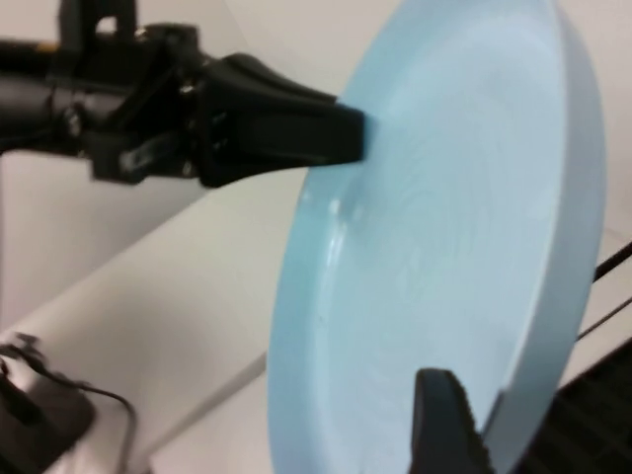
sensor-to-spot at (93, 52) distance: 26.0 cm
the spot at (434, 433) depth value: 8.9 cm
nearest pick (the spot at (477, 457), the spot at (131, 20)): the spot at (477, 457)
